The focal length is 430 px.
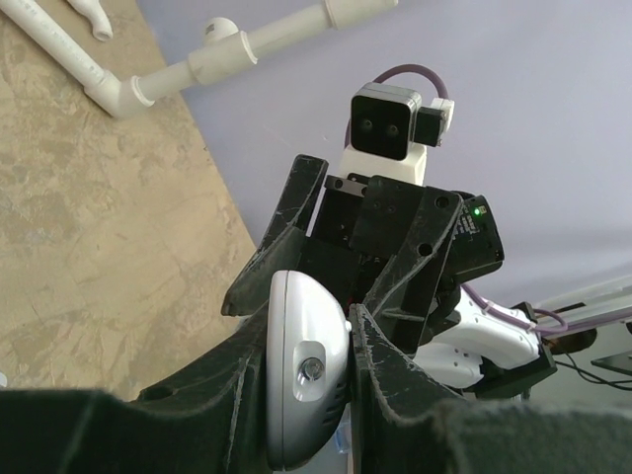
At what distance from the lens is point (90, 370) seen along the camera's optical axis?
0.352m

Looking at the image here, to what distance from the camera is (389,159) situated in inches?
11.18

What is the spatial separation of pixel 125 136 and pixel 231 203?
9.10 inches

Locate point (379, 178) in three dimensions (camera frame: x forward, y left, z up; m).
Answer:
(0.267, -0.041, 0.037)

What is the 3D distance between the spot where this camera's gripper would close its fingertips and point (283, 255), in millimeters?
96

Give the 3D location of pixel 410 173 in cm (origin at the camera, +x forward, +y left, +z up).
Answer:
(27.9, -6.3, 4.2)

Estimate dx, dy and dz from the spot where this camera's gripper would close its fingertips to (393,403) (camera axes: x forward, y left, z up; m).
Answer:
(-0.081, -0.012, -0.001)

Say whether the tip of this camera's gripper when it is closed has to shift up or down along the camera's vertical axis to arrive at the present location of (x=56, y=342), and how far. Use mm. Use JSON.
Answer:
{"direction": "down", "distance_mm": 55}

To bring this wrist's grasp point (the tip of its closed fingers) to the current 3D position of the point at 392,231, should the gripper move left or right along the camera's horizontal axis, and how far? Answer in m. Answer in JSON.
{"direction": "right", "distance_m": 0.047}

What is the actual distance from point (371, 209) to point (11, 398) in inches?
9.47

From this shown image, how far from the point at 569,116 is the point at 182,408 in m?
0.784

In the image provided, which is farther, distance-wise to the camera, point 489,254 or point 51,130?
point 51,130

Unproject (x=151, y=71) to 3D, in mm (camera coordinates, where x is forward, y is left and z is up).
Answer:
(592, 224, 226)

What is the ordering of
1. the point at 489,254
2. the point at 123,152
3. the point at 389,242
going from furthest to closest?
the point at 123,152
the point at 489,254
the point at 389,242

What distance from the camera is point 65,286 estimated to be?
356mm

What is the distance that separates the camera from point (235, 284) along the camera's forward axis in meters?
0.210

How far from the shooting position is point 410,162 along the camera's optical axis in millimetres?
279

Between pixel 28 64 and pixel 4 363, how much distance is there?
0.264 metres

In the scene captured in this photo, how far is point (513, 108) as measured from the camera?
2.222 ft

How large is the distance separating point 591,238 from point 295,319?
0.828 metres

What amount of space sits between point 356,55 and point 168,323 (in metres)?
0.485

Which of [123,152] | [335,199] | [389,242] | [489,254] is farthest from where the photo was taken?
[123,152]

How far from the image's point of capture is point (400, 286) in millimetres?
235

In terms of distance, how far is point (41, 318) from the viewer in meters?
0.328

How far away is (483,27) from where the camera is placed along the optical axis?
2.089ft

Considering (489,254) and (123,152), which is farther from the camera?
(123,152)
